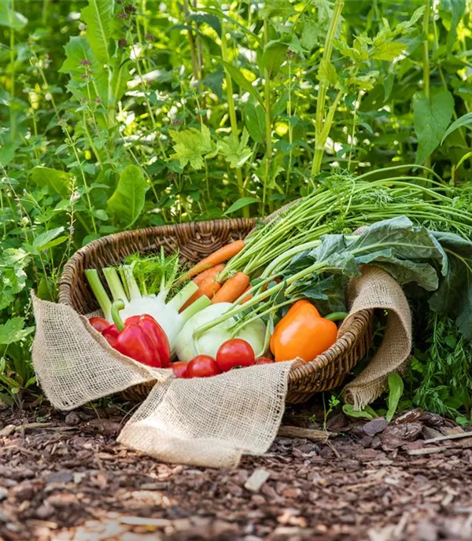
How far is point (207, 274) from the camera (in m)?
3.27
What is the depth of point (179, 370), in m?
2.74
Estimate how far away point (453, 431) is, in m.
2.57
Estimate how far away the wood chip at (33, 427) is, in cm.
264.1
